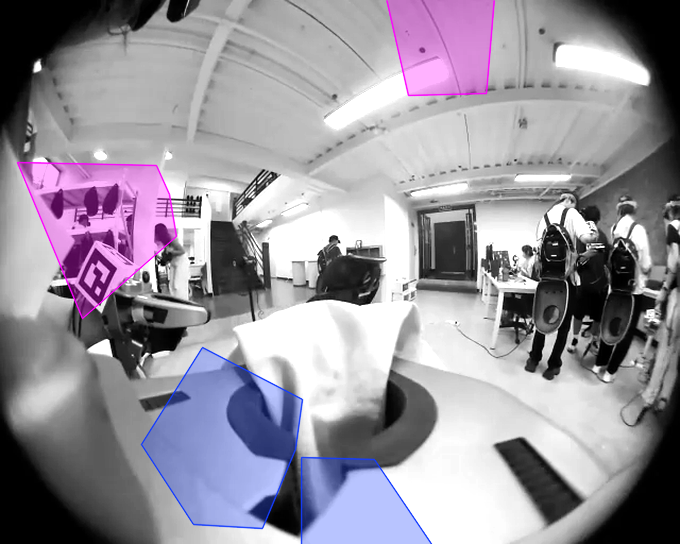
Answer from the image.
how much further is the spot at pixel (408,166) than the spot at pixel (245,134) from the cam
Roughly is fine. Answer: The spot at pixel (408,166) is 1.1m farther back.
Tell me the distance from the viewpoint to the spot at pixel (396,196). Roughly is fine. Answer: 3.7m or so.
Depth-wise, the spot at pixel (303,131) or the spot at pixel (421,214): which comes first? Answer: The spot at pixel (303,131) is nearer the lens.
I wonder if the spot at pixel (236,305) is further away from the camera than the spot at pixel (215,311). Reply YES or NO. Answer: YES
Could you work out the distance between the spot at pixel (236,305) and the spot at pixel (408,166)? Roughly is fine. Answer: Estimated: 4.2m.
